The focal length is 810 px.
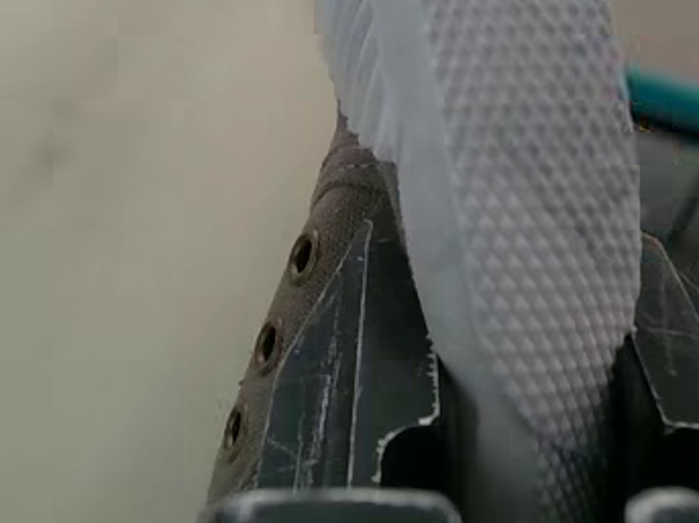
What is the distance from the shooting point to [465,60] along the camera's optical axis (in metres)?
0.060

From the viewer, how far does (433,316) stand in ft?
0.211

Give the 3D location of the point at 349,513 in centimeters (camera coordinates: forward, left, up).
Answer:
(6.1, 0.0, -1.8)

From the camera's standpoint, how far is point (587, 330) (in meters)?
0.063

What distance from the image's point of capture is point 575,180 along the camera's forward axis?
2.39 inches

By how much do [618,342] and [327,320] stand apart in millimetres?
24

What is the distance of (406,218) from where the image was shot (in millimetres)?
64

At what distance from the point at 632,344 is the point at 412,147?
0.023 metres

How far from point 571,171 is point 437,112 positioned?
0.011 metres

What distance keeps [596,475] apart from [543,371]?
0.010 m

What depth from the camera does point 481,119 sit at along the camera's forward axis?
0.195ft

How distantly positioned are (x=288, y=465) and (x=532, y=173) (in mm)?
28

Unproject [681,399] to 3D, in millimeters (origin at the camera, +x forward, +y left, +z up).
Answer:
(59, -25, -10)

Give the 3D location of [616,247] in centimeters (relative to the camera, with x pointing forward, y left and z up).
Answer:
(6.3, -2.1, 0.1)

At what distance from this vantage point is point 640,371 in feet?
0.200

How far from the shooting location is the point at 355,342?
6.4cm

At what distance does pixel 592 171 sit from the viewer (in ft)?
0.200
